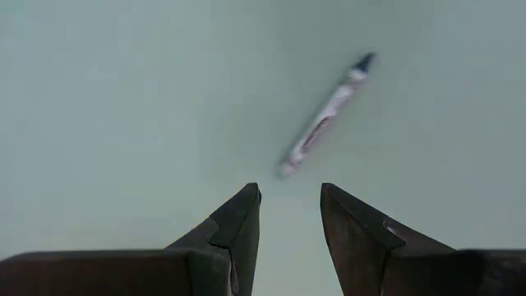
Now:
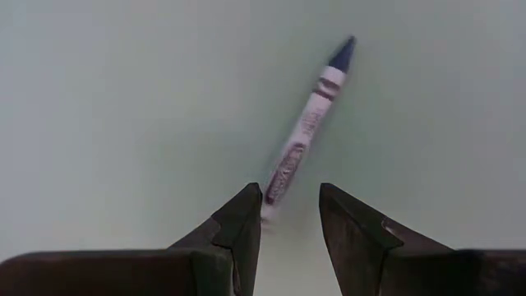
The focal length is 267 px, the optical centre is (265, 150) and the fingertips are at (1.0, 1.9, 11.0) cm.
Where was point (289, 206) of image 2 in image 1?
[311, 167]
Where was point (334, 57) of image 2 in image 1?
[358, 63]
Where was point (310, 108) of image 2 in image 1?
[336, 94]
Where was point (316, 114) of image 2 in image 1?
[341, 99]
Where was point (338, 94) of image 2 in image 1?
[360, 88]
